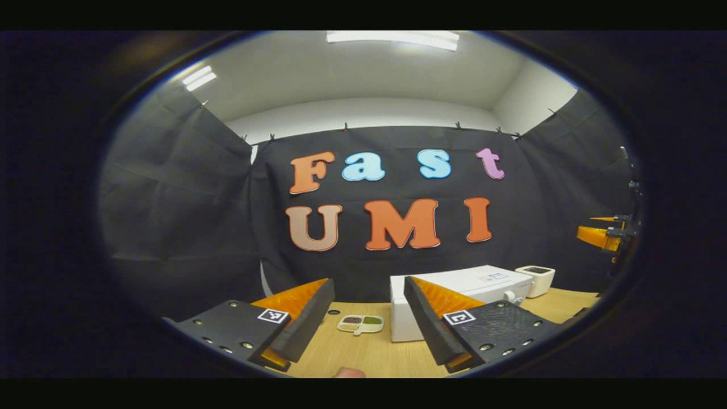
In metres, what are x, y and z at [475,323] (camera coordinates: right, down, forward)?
(0.052, 0.061, 0.056)

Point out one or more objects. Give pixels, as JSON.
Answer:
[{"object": "small food tray", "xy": [360, 324]}, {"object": "white microwave oven", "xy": [474, 284]}, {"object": "wooden bench", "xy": [363, 352]}]

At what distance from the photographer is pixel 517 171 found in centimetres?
67.2

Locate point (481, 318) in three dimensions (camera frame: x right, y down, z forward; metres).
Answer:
(0.058, 0.061, 0.058)

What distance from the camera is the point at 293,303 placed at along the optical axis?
3.67 inches

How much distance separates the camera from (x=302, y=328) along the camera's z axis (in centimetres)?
7.2

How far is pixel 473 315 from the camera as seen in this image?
0.063m

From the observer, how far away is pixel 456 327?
0.188 feet

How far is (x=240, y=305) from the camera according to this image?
0.224 feet

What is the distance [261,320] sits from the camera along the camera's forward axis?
0.198 ft

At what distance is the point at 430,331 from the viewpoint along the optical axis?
0.231ft
